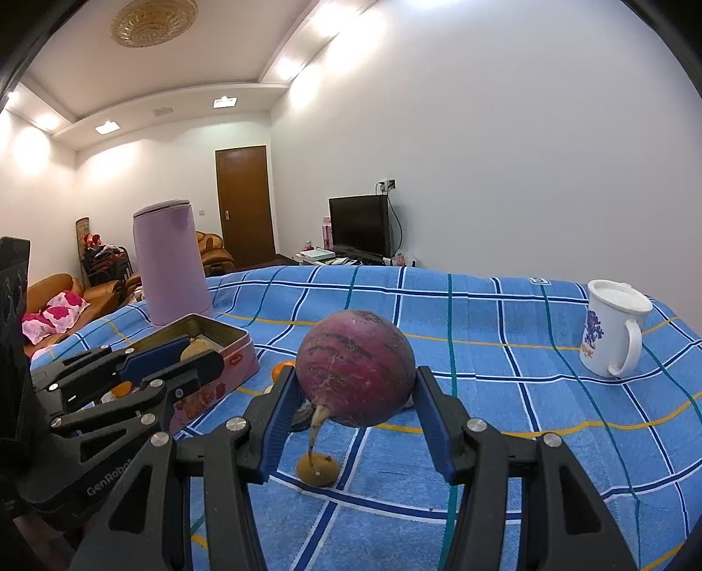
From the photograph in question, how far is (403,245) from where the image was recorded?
1.877m

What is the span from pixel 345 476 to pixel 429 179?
1.691 meters

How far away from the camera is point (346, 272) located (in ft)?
1.497

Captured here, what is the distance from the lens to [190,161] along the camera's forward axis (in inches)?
129.78

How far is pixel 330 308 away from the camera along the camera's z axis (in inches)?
16.39

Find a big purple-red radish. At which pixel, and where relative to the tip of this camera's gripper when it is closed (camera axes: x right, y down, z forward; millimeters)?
[355,364], offset (-1, -14, -34)

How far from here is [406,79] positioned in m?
1.368

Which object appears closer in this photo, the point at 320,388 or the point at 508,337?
the point at 320,388

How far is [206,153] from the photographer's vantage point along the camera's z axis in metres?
3.408

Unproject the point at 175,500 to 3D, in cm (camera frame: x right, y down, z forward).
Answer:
(-4.9, 5.5, 4.6)

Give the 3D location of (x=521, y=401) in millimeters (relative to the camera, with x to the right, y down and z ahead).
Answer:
(161, 95, 210)

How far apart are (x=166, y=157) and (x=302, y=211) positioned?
2.612 meters

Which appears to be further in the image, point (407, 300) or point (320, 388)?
point (407, 300)

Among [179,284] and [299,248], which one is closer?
[179,284]

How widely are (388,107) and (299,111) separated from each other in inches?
71.64

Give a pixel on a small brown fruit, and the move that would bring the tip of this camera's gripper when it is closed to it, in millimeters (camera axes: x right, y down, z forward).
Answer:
[316,469], offset (-26, 74, 23)

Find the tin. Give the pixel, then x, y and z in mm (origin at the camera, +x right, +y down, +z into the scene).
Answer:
(228, 351), at (-131, 51, 257)

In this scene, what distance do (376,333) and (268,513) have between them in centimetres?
14.8

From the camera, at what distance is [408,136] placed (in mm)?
1542

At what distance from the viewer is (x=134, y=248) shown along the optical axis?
3.113 m
